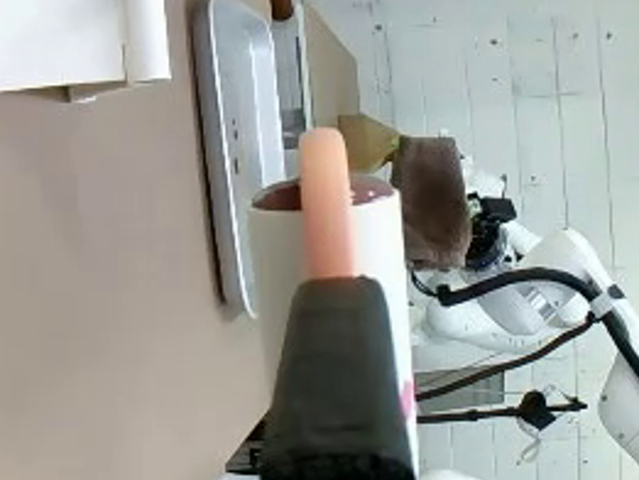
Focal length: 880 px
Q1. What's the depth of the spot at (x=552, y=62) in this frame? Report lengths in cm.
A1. Maybe 421.1 cm.

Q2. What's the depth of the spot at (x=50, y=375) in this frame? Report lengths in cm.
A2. Maybe 53.9 cm.

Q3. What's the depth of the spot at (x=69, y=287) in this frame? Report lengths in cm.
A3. Maybe 57.6 cm.

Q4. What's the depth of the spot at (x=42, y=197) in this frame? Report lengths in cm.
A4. Maybe 55.2 cm.

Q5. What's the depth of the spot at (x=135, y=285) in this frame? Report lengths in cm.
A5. Maybe 70.2 cm.

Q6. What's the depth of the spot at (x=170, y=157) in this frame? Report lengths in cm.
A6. Maybe 81.6 cm.

